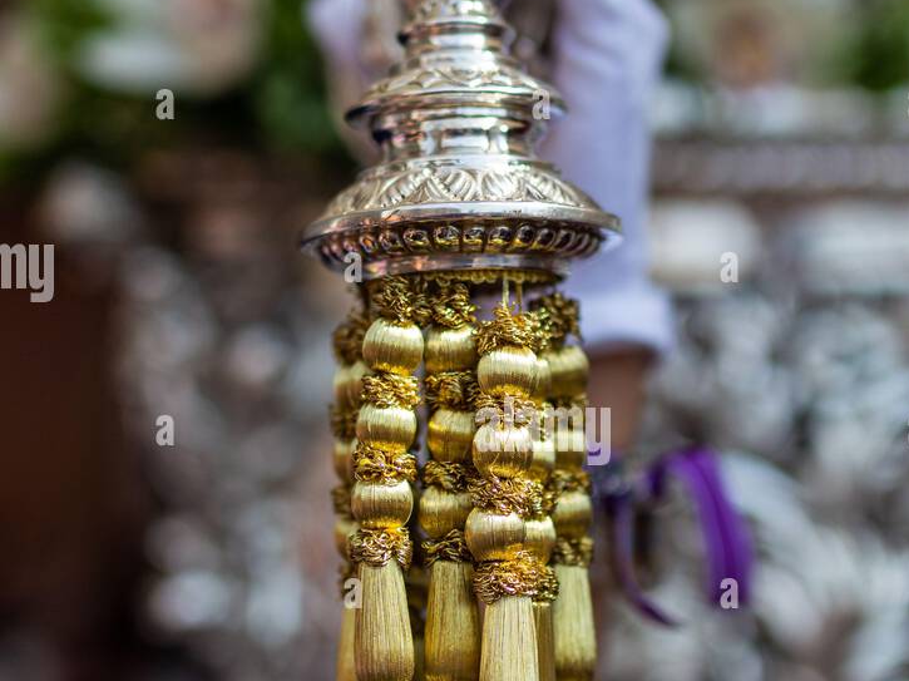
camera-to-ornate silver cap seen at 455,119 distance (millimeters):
588
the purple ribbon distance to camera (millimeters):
714
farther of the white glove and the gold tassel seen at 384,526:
white glove
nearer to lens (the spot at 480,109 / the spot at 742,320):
spot at 480,109
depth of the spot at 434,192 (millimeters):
567
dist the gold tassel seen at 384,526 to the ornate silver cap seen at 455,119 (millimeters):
98
